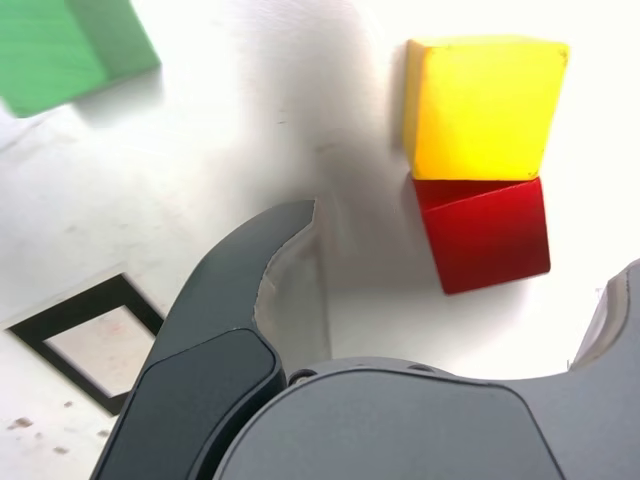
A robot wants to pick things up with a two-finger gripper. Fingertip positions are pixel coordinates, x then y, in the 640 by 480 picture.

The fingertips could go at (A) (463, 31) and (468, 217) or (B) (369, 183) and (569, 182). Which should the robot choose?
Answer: B

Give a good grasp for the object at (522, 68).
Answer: [[372, 168], [551, 132]]

